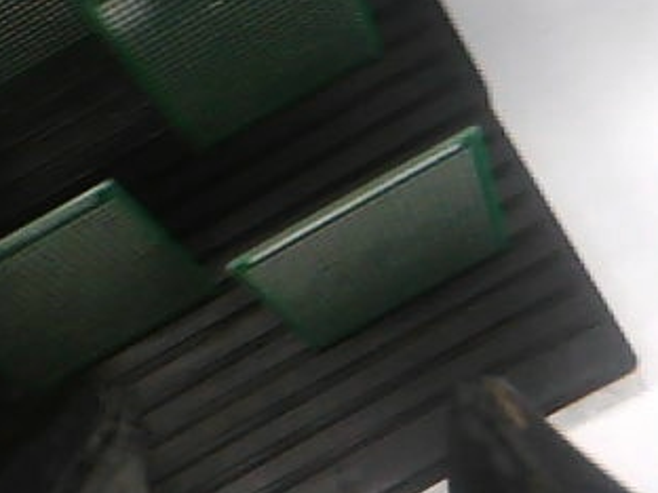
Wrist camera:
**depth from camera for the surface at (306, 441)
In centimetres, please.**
28.6cm

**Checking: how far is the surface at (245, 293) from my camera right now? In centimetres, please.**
29.1cm

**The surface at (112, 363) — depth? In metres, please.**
0.292m

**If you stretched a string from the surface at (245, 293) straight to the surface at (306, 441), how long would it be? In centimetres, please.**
4.4cm

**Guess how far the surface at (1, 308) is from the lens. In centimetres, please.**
24.5cm

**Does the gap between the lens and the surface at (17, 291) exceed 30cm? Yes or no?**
no

